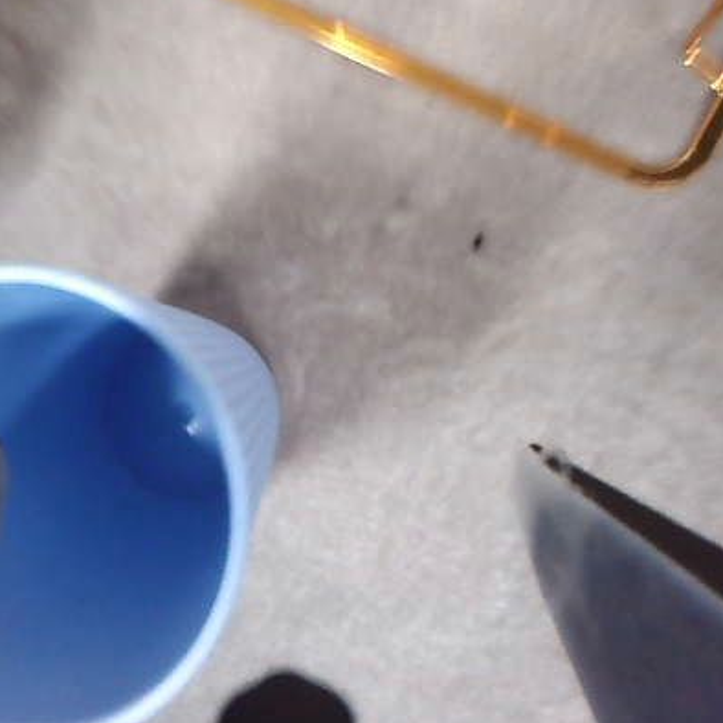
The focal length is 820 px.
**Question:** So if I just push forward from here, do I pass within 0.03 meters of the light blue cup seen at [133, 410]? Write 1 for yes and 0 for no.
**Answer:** 0

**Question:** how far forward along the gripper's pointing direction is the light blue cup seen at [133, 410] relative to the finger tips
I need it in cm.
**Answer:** 11.5 centimeters.

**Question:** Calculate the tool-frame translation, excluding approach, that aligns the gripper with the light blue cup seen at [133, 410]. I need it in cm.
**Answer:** Left 4.3 centimeters; down 4.8 centimeters.

